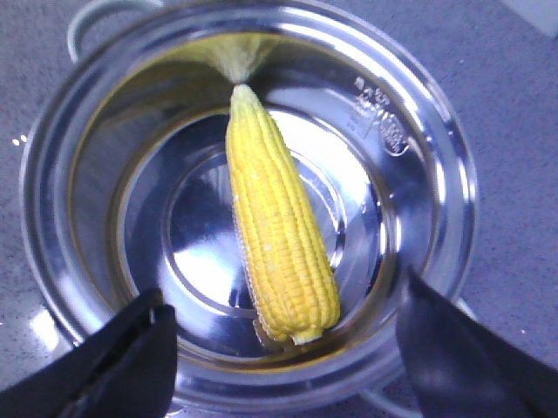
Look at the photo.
Is it point (x=331, y=252) or point (x=113, y=394) that's closer to the camera? -> Point (x=113, y=394) is nearer the lens.
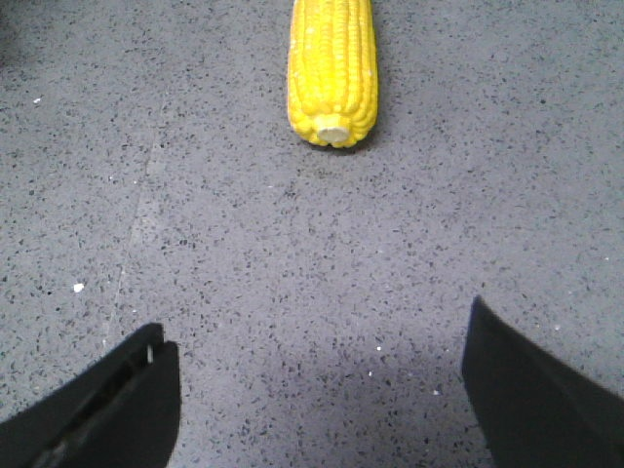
Is it point (x=203, y=82) or point (x=376, y=337) that's closer to the camera? -> Point (x=376, y=337) is nearer the lens.
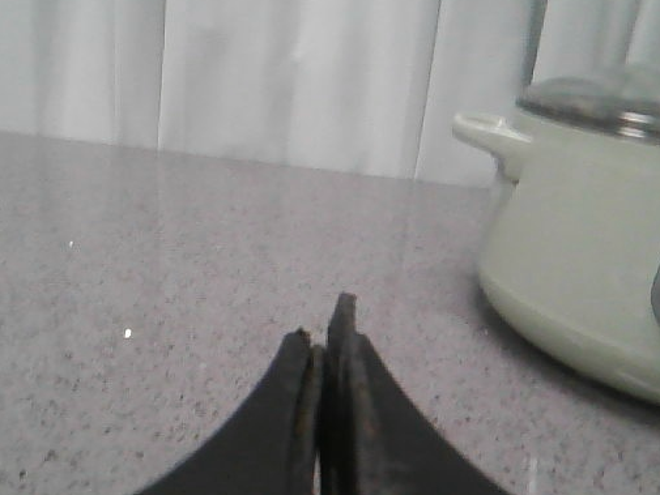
Is it point (x=218, y=110) or point (x=490, y=487) that's closer to the camera? -> Point (x=490, y=487) is nearer the lens.
